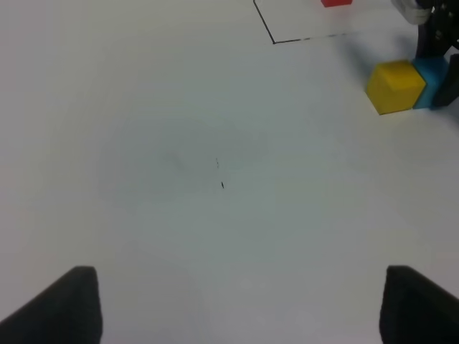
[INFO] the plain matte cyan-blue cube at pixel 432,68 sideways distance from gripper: right: 20.6cm
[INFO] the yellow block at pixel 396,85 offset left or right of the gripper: right: 16.3cm
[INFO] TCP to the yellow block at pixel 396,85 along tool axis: 34.1cm
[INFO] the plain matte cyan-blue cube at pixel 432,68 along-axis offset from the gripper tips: 36.0cm
